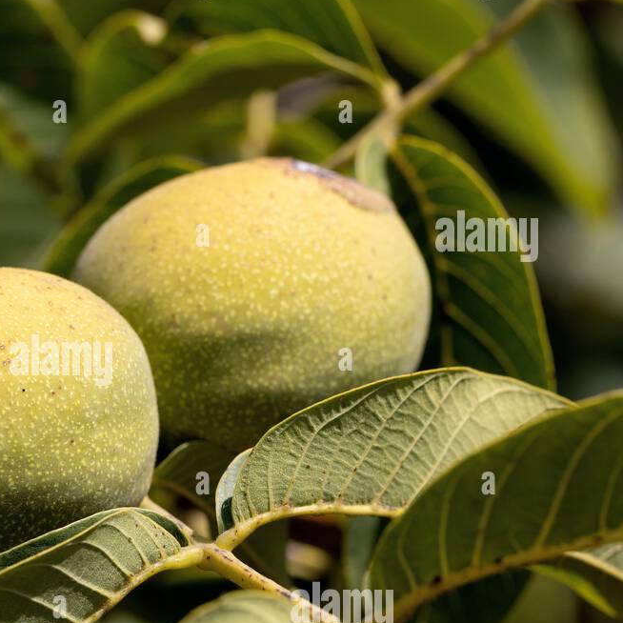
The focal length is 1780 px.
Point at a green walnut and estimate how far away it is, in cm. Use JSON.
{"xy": [259, 292], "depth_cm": 24.4}
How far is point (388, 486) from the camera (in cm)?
23.1
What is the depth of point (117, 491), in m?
0.23
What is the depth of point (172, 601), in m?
0.32
